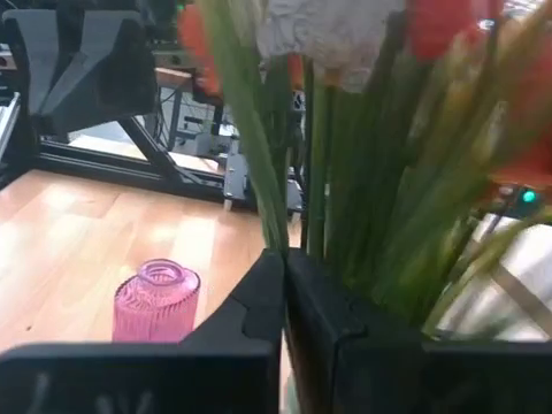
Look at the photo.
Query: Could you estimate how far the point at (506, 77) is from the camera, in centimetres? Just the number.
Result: 10.1
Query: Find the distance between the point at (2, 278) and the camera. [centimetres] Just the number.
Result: 31.7
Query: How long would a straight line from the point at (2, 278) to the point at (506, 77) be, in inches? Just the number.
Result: 15.2
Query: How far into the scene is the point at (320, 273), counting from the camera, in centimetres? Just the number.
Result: 8.7
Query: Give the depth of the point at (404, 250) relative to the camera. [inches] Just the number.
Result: 4.6
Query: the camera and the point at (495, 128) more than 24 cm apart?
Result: No.
